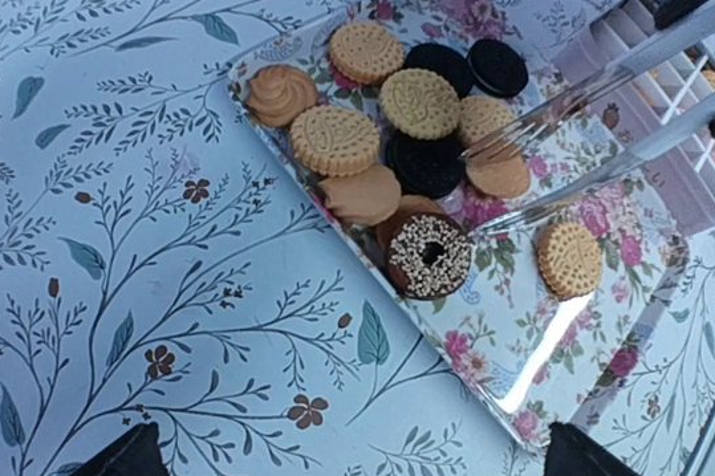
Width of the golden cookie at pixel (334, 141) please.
4.6 cm
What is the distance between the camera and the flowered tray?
24.0 cm
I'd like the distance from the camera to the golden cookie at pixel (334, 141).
23.0 cm
